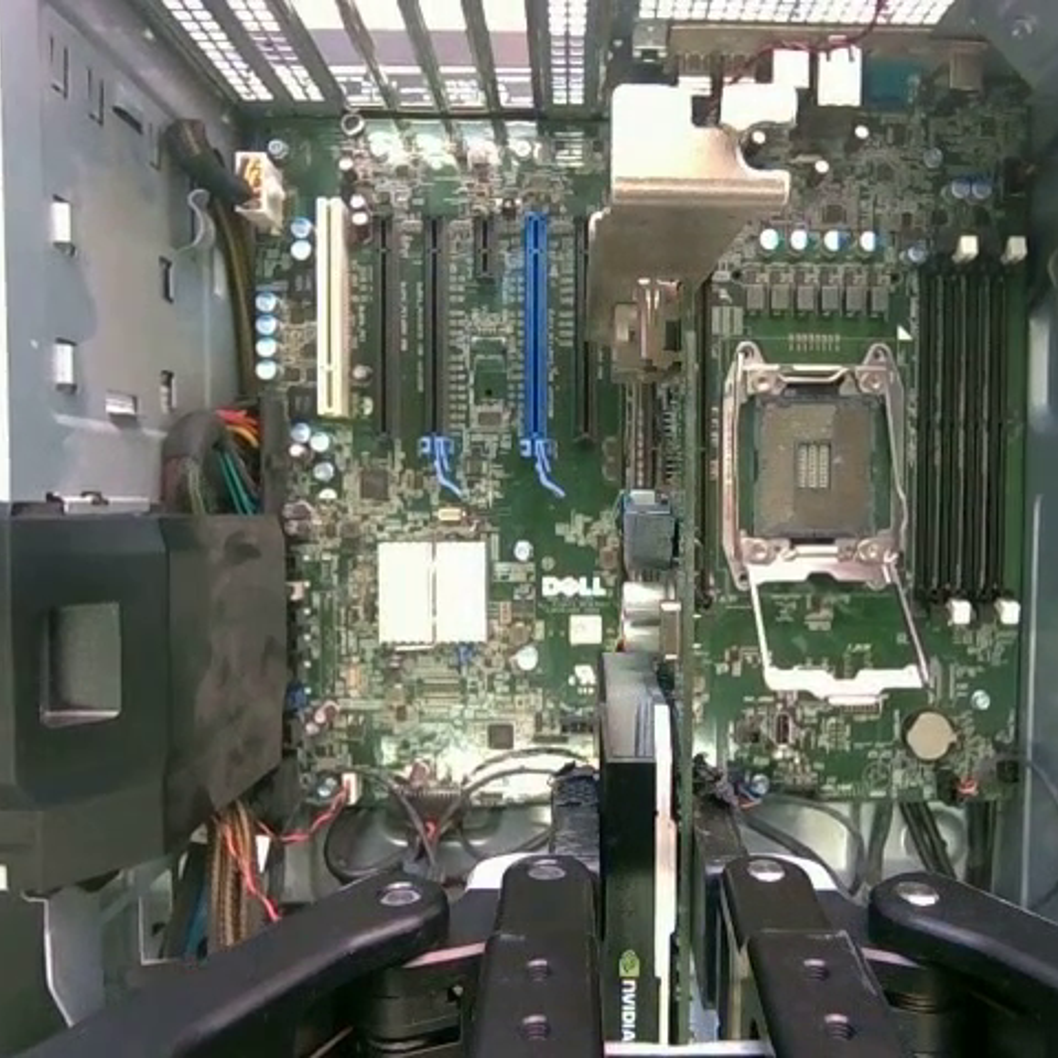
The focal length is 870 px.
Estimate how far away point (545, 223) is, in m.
0.353
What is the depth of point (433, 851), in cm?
35.8
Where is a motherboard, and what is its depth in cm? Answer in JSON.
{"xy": [483, 486], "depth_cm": 35.9}
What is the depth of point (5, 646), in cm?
21.3
